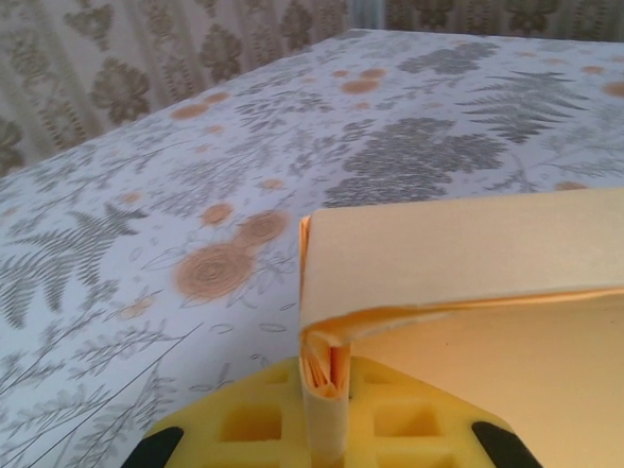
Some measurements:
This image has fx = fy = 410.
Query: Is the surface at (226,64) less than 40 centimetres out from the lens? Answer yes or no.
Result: no
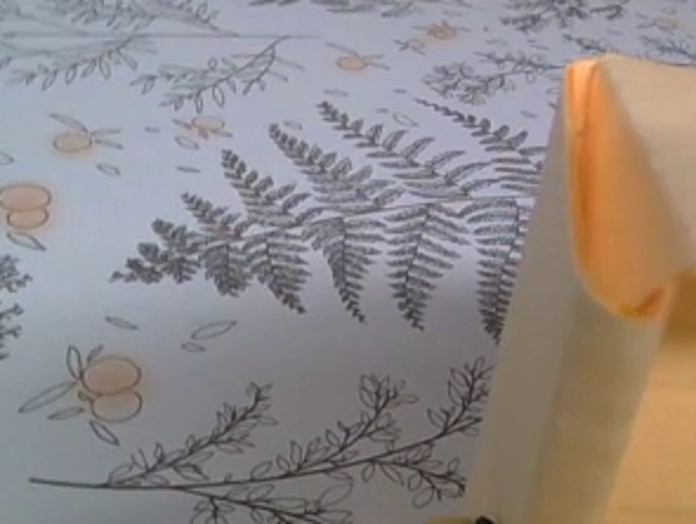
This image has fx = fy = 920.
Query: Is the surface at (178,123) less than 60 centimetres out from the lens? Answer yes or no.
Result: yes
